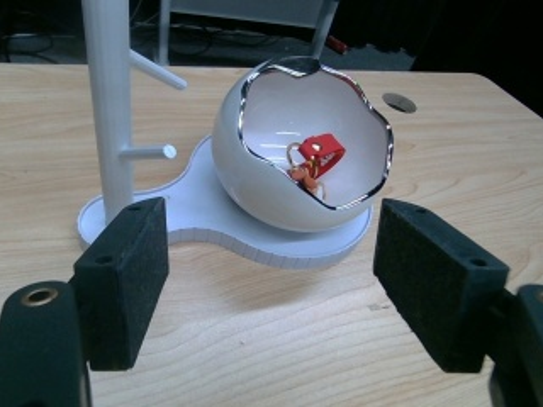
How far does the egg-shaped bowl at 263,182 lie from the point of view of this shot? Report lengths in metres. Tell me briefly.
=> Seen from the camera, the egg-shaped bowl at 263,182 lies at a depth of 0.231 m.
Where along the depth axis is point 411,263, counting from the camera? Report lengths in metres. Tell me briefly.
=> The depth of point 411,263 is 0.089 m.
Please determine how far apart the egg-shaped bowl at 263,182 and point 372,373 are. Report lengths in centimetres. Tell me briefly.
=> Going straight from the egg-shaped bowl at 263,182 to point 372,373 covers 14.5 cm.
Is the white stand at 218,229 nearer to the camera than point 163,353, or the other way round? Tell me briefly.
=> Checking point 163,353 against the white stand at 218,229, the one with less depth is point 163,353.
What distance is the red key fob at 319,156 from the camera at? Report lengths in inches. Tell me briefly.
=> The camera sees the red key fob at 319,156 at a depth of 10.8 in.
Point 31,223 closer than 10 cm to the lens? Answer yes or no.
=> no
